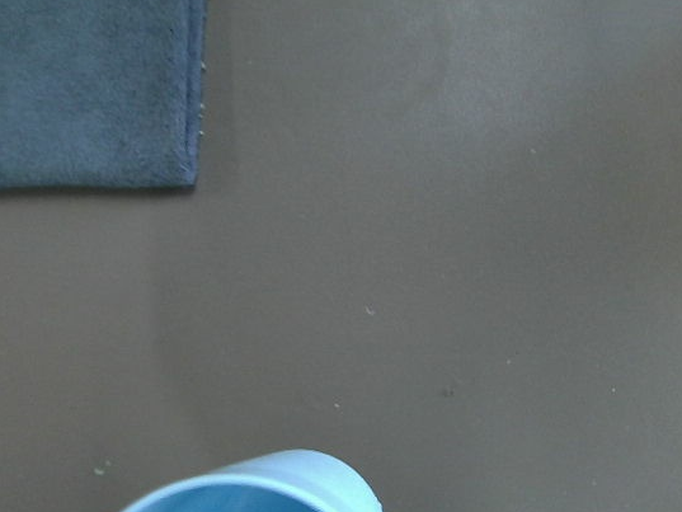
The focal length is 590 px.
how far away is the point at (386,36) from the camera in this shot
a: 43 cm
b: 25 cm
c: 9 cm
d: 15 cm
b

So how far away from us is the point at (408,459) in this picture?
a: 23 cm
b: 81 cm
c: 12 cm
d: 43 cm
a

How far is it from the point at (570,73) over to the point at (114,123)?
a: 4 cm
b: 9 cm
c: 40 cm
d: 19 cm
d

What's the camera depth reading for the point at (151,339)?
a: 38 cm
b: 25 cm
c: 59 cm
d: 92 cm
b

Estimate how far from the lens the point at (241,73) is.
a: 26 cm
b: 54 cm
a

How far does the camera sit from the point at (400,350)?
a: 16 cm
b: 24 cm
b

